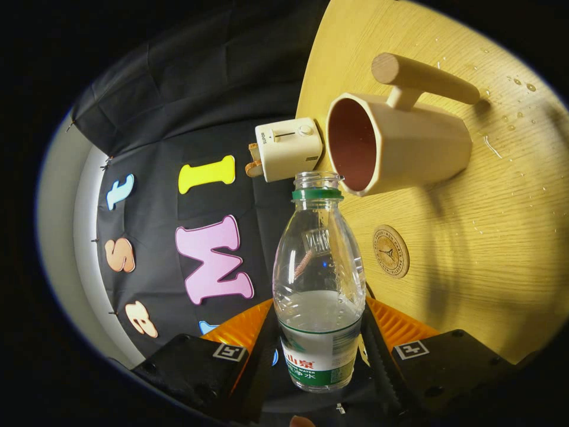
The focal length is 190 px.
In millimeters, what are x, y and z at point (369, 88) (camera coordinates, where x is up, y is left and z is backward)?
(223, -115, -217)

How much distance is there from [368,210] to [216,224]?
58.5 centimetres

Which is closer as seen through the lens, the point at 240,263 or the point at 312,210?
the point at 312,210

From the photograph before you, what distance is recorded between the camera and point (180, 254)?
0.702 m

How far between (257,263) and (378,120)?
2.191 feet

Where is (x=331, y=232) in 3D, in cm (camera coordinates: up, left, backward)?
(-1.2, -2.5, -10.4)

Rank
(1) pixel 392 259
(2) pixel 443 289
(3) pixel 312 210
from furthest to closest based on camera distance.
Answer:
(1) pixel 392 259 > (2) pixel 443 289 > (3) pixel 312 210

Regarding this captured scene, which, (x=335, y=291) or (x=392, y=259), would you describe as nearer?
(x=335, y=291)

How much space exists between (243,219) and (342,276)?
65.1 cm

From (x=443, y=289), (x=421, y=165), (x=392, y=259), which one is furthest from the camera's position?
(x=392, y=259)

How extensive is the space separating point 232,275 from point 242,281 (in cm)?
4.7

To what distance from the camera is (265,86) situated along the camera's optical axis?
0.743 metres

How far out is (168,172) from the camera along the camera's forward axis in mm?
839

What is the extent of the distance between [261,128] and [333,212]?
1.305ft

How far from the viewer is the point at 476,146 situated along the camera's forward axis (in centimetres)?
7.4

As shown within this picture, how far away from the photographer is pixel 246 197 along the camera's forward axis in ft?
2.465

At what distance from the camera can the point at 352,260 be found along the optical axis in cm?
10.2

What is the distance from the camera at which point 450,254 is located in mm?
136

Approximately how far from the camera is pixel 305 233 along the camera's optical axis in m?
0.106

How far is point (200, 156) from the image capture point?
33.43 inches

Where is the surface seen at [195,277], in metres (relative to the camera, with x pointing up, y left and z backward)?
(-0.276, 0.358, -0.667)

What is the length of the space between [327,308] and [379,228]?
22.7 cm

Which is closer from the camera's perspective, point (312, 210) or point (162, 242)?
point (312, 210)
